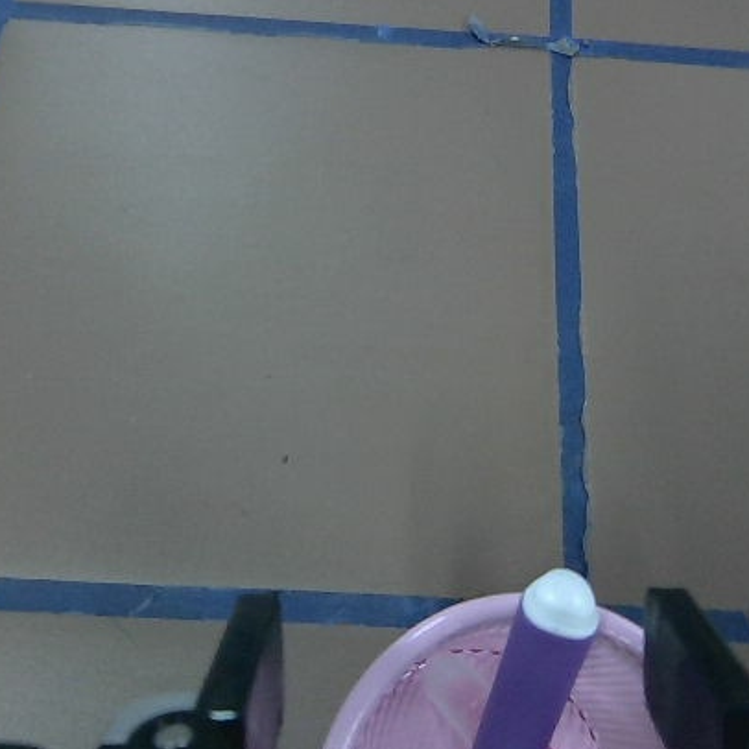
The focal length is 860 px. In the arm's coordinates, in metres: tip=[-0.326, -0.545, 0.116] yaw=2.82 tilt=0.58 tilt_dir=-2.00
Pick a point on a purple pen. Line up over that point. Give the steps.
Purple pen: pixel (556, 622)
Where the gripper would land: (447, 642)
Error right in the picture: about 0.018 m
Error up in the picture: about 0.001 m
Picture right, in the arm's axes = (cos(yaw), sin(yaw)) = (cos(2.82), sin(2.82)) = (-0.949, 0.316)
Picture up, in the arm's axes = (-sin(yaw), cos(yaw)) = (-0.316, -0.949)
Move = error right * picture right + error up * picture up = 0.018 * (-0.949, 0.316) + 0.001 * (-0.316, -0.949) = (-0.017, 0.005) m
Target = tip + move = (-0.326, -0.545) + (-0.017, 0.005) = (-0.343, -0.540) m
Length of the move = sqrt((-0.017)^2 + 0.005^2) = 0.018 m
Lined up before moving (within 0.02 m)? 0.018 < 0.02, so yes
